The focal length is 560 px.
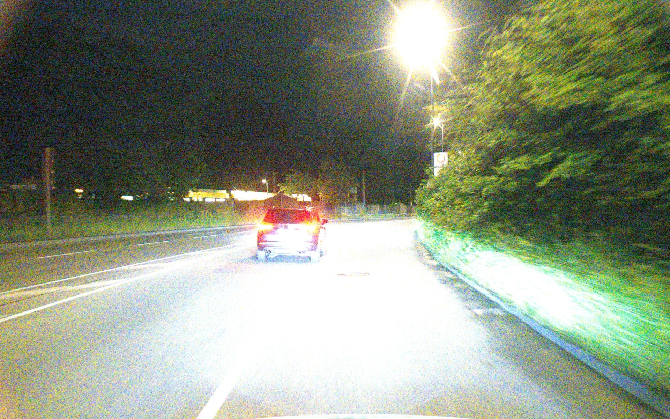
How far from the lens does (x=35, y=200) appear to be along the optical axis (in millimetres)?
28268

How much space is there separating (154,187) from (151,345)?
28.1 m

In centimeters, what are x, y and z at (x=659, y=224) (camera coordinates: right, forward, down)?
(461, 813, 25)

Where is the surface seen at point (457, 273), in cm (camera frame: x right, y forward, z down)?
(283, 1359, 155)

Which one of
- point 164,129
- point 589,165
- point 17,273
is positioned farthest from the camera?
point 164,129

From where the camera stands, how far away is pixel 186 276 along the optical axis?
1302cm

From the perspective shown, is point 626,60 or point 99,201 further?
point 99,201

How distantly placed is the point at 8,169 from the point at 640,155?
56115mm

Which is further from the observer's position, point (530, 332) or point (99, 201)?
point (99, 201)

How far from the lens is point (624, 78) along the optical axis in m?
6.15

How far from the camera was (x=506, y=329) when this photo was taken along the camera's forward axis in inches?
291

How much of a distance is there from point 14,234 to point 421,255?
608 inches

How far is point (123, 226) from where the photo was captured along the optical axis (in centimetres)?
2901

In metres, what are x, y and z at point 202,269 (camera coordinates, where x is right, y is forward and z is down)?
(-3.52, 14.41, 1.55)

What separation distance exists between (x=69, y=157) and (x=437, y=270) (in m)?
24.6

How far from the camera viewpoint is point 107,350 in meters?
6.26

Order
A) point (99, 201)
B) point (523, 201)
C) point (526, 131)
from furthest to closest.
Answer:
point (99, 201), point (523, 201), point (526, 131)

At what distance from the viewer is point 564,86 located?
8548mm

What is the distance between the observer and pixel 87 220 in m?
30.1

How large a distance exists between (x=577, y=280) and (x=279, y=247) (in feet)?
32.7

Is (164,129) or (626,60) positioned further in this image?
(164,129)

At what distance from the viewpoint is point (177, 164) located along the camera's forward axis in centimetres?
4333

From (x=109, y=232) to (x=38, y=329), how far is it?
21335mm
